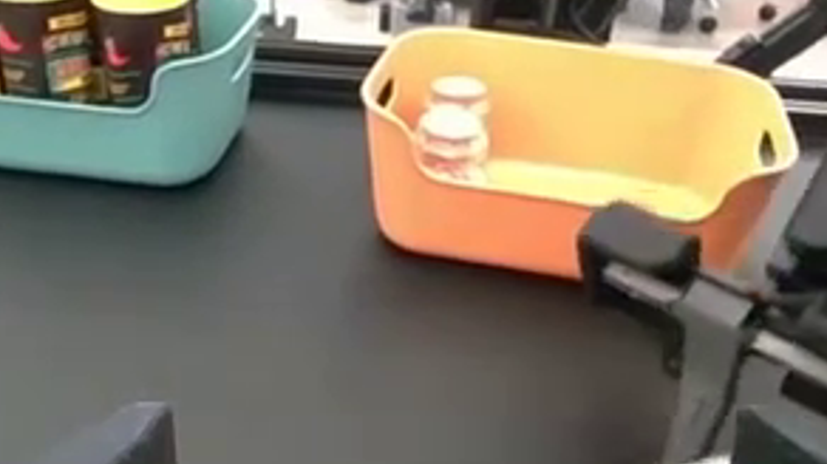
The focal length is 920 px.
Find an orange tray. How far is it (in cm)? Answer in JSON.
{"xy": [641, 125], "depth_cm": 53.6}
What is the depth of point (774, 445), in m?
0.096
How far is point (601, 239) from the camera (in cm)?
33.7
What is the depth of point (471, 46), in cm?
53.3
